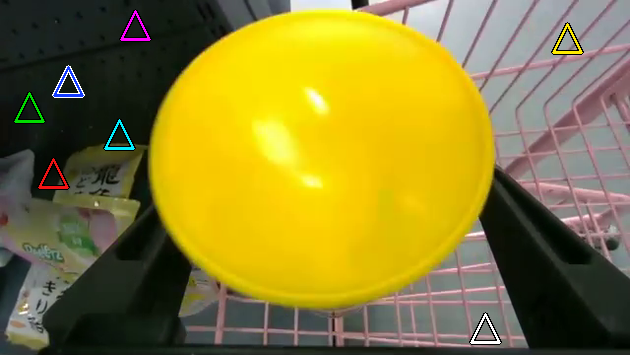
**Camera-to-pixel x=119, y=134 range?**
Approximately 458 mm.

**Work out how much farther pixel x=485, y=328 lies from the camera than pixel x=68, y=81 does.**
Approximately 343 mm.

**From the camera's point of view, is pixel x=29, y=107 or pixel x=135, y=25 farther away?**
Pixel x=29, y=107.

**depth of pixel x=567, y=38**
Approximately 1006 mm.

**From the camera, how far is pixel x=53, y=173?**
Approximately 511 mm.

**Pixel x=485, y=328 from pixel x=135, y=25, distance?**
Approximately 825 mm.

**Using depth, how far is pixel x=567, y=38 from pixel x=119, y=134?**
Approximately 1254 mm.

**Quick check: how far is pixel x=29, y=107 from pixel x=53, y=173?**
Approximately 135 mm.

